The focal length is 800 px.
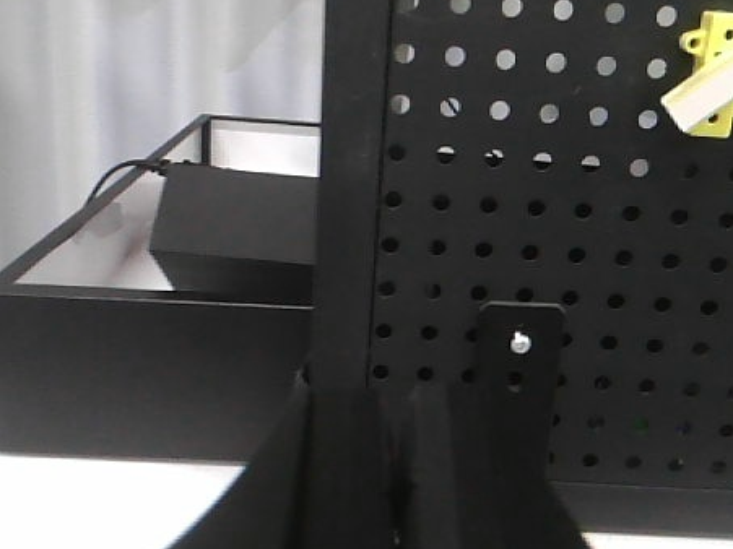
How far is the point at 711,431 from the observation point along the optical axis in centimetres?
28.9

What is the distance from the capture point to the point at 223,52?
944 mm

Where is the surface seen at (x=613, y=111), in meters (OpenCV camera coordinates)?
(0.078, -0.052, 0.249)

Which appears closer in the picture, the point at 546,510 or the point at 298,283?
the point at 546,510

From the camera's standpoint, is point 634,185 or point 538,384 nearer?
point 634,185

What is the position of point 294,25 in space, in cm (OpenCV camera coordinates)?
(-8.6, -30.1, 95.8)

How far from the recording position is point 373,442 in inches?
3.80

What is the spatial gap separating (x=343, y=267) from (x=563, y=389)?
90 millimetres

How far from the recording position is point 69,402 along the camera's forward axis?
1.072 ft

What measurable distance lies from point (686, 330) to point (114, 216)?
1.047 ft

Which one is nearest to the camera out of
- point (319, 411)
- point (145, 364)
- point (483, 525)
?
point (483, 525)

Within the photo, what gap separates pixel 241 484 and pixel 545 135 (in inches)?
7.60

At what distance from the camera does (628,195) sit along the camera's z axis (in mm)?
259

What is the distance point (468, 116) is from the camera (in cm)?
25.1

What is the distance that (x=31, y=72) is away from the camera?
983 millimetres

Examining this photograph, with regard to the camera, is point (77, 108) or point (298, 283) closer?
point (298, 283)

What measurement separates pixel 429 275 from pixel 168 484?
0.463ft

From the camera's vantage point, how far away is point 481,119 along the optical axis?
0.251 metres

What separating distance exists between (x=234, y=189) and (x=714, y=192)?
18.2cm

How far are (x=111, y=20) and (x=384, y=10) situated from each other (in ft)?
2.583

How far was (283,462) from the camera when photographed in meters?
0.091

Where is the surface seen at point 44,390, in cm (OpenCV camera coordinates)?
(-12.6, 4.5, 32.5)

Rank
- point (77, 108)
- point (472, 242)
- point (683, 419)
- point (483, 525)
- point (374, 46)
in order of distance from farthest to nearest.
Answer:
point (77, 108) > point (683, 419) > point (472, 242) > point (374, 46) > point (483, 525)
